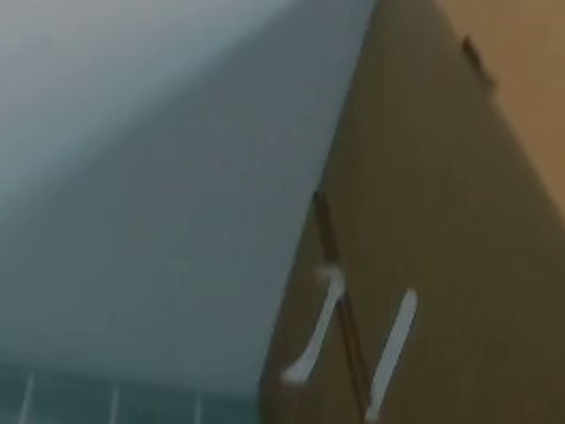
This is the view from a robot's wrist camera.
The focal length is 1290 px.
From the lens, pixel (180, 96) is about 63.7 cm away.
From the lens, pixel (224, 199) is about 66.7 cm away.
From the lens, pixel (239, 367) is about 72.2 cm away.
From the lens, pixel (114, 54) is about 62.4 cm away.
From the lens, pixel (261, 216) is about 67.3 cm away.
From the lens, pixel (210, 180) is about 66.1 cm away.
